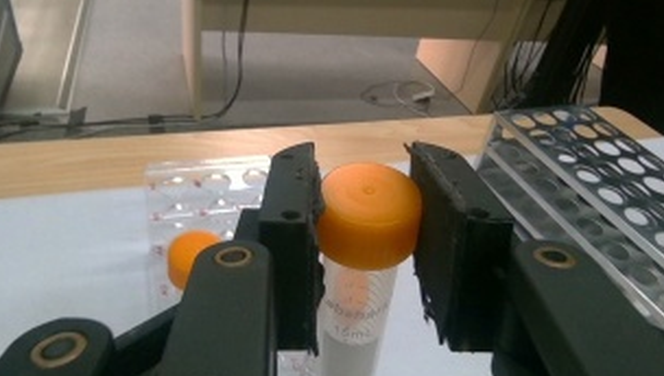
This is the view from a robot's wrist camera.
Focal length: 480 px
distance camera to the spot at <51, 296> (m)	0.28
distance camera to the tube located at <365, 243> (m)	0.09
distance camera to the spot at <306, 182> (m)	0.09
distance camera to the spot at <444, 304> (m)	0.09
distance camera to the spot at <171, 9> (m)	2.44
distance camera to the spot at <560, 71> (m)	1.46
